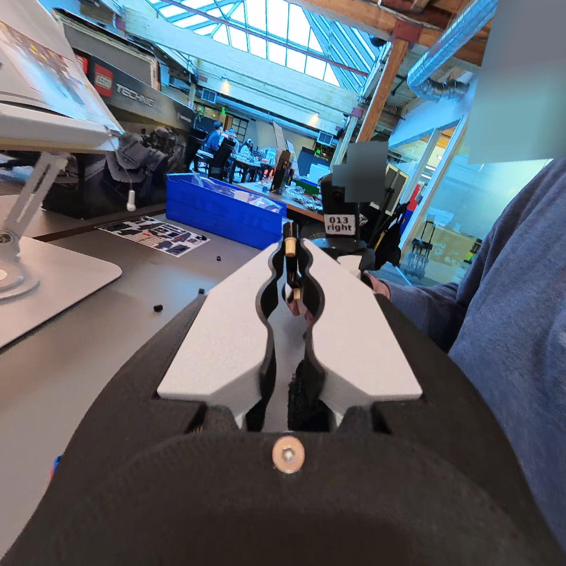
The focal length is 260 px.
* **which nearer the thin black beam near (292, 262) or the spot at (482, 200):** thin black beam near (292, 262)
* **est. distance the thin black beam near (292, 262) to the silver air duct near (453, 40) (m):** 3.90
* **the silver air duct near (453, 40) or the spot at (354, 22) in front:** silver air duct near (453, 40)
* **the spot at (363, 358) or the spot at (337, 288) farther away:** spot at (337, 288)
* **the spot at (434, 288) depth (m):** 0.44
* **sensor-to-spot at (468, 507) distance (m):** 0.04
